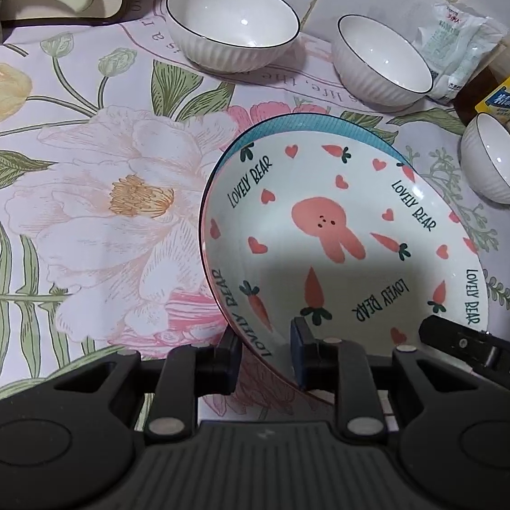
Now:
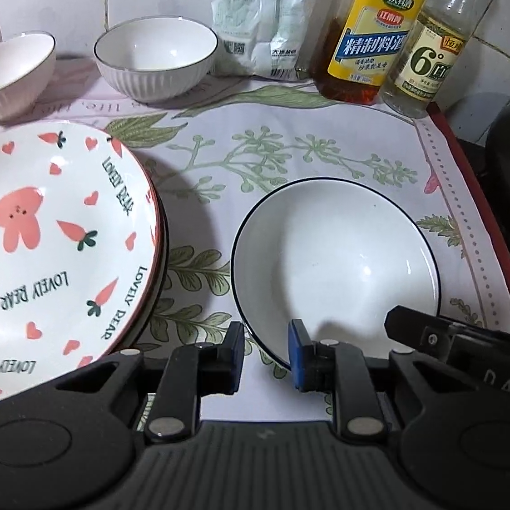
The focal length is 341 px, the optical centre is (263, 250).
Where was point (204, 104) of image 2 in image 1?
[402, 115]
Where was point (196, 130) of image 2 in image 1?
[406, 140]
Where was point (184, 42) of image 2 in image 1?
[391, 53]
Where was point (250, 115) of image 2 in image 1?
[434, 135]
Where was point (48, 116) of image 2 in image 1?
[274, 85]
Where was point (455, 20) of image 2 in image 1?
out of view
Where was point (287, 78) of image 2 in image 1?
[443, 103]
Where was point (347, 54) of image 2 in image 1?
[495, 103]
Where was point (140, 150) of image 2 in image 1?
hidden
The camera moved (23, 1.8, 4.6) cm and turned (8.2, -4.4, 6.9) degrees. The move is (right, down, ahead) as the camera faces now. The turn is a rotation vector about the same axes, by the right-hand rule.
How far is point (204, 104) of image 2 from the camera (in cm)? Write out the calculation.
Match in image 1: (402, 115)
Lens distortion: too large to triangulate
Depth by eye ≈ 30.9 cm
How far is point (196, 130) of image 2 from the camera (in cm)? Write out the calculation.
Match in image 1: (406, 140)
Lens distortion: too large to triangulate
Depth by eye ≈ 29.1 cm
